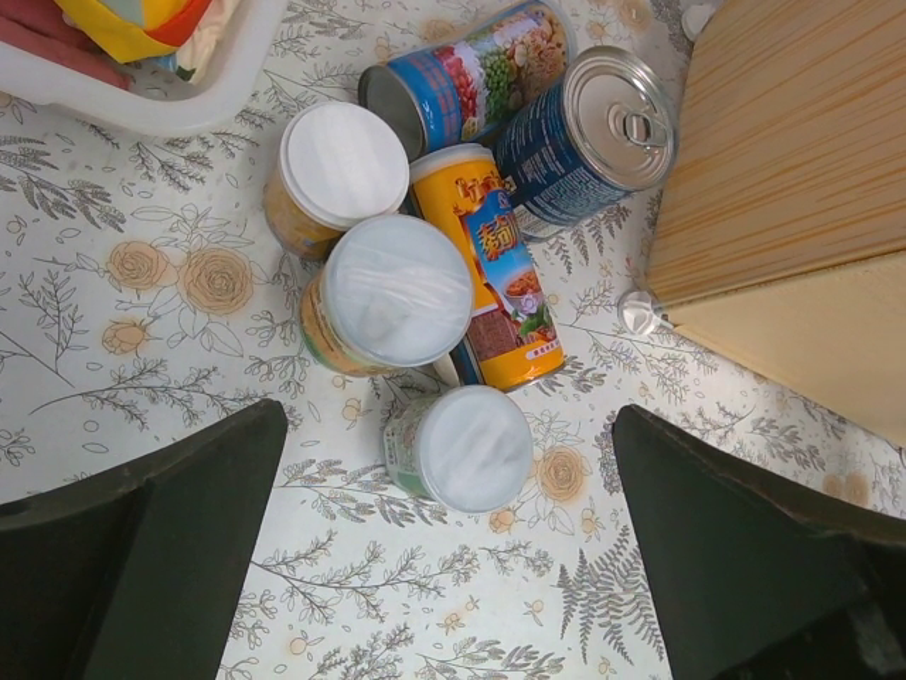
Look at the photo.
[request] With x increasing rightward, is the step dx from the white basket at pixel (214, 85) to the image centre positive?
[reply] Yes
[request] If the yellow cloth at pixel (135, 21) were nudged toward the picture's centre line, which way would it travel, left or right?
[reply] Right
[request] Pushing it toward the image centre, which direction does the dark blue tin at pixel (595, 135) go: left or right?
[reply] Left
[request] To slide the white basket at pixel (214, 85) to the horizontal centre of the photo, which way should it move, right or left?
[reply] Right
